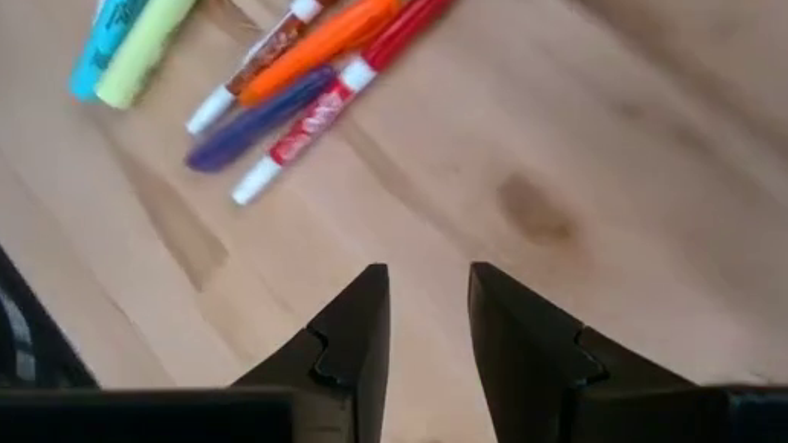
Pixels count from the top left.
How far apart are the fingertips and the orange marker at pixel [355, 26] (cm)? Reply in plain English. The distance from the fingertips to the orange marker at pixel [355, 26] is 12.9 cm.
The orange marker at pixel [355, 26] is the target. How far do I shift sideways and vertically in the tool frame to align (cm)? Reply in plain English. Aligning the claw with the orange marker at pixel [355, 26] in the tool frame takes 2.1 cm to the left and 5.0 cm up.
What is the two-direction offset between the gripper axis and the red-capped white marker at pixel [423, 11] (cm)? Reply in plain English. In the end effector's frame, pointing the fingers straight at the red-capped white marker at pixel [423, 11] calls for a shift of 0.6 cm to the right and 5.6 cm up.
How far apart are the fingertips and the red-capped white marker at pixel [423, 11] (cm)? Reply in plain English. The distance from the fingertips to the red-capped white marker at pixel [423, 11] is 12.3 cm.
